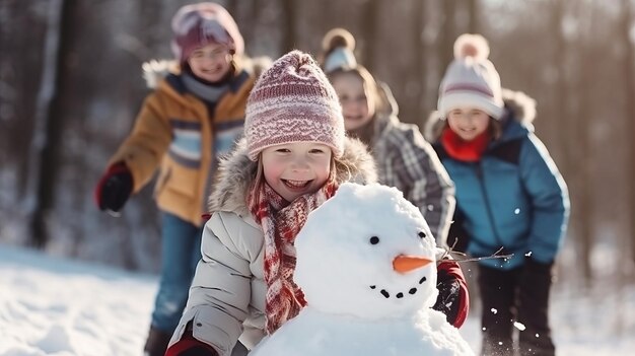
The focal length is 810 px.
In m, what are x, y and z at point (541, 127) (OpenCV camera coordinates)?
(6.89, -1.56, 24.86)

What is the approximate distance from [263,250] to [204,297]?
24 centimetres

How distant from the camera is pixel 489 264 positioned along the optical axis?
4.58m

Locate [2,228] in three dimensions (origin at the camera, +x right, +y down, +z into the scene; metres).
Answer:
(-6.10, 0.98, 15.62)

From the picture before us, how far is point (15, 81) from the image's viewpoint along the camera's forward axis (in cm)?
1775

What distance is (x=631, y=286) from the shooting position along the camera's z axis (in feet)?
65.2

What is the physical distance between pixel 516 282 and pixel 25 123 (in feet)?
50.4

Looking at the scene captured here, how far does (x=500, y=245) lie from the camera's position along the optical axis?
14.8ft

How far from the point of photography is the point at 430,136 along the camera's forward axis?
485 centimetres

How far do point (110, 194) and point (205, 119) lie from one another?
108 centimetres

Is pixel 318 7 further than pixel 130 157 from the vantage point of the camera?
Yes

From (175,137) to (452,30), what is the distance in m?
12.2

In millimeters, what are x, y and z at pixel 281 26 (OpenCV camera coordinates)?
(-674, -2830, 15102)

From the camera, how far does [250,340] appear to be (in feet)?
8.75

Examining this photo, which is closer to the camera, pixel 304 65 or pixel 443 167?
pixel 304 65

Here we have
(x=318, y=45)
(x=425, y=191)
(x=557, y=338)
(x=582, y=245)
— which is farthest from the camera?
(x=582, y=245)

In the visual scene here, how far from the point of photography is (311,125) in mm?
2586

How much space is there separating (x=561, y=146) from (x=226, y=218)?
20293 millimetres

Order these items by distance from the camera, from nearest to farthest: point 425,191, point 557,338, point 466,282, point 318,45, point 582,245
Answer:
point 466,282, point 425,191, point 557,338, point 318,45, point 582,245

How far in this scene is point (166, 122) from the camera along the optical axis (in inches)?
180

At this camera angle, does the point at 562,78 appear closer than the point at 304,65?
No

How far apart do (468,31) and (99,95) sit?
8.92 metres

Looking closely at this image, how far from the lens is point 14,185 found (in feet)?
64.5
